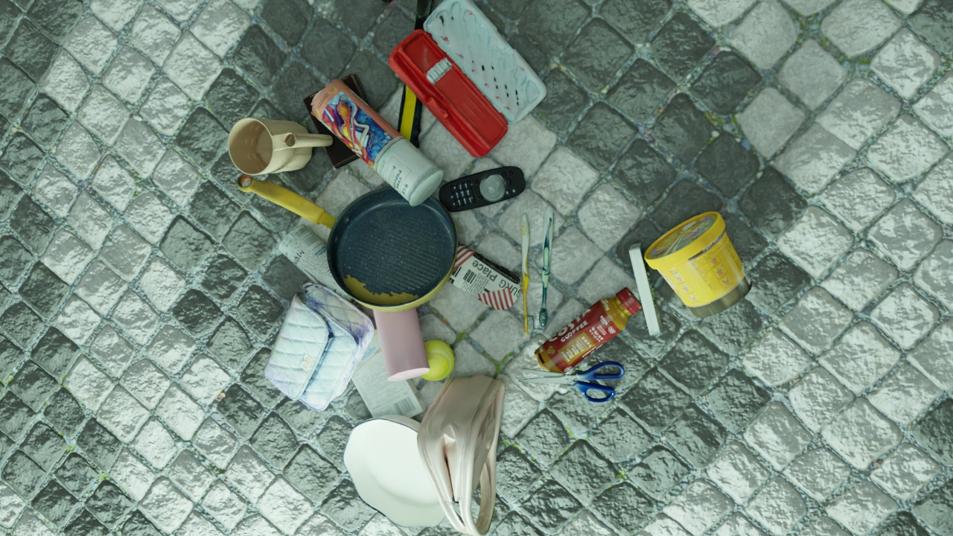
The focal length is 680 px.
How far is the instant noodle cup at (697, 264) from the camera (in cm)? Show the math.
Opposite edges: (677, 225), (723, 310)
Physical size across the view ≈ 13.8 cm
Apparent size = sqrt((723 - 677)^2 + (310 - 225)^2) = 97 px
Distance from the camera = focal length * physical size / apparent size = 680 * 13.8 / 97 = 96.7 cm
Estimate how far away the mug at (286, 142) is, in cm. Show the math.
Opposite edges: (228, 134), (331, 143)
Physical size across the view ≈ 15.8 cm
Apparent size = sqrt((331 - 228)^2 + (143 - 134)^2) = 103 px
Distance from the camera = focal length * physical size / apparent size = 680 * 15.8 / 103 = 104.3 cm
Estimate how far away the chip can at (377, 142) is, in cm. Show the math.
Opposite edges: (320, 90), (433, 193)
Physical size across the view ≈ 22.8 cm
Apparent size = sqrt((433 - 320)^2 + (193 - 90)^2) = 153 px
Distance from the camera = focal length * physical size / apparent size = 680 * 22.8 / 153 = 101.3 cm
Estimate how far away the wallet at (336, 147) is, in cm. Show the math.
Opposite edges: (311, 94), (344, 165)
Physical size across the view ≈ 12.4 cm
Apparent size = sqrt((344 - 311)^2 + (165 - 94)^2) = 78 px
Distance from the camera = focal length * physical size / apparent size = 680 * 12.4 / 78 = 108.1 cm
